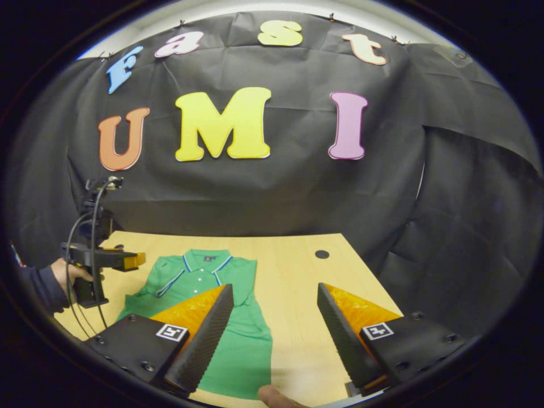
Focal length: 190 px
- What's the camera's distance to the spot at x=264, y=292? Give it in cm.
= 45
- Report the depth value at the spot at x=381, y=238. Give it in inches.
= 31
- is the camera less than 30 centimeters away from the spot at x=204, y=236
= no
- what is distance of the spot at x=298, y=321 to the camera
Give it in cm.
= 34
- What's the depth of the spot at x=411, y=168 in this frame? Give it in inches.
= 25
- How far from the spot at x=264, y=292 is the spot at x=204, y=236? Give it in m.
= 0.42
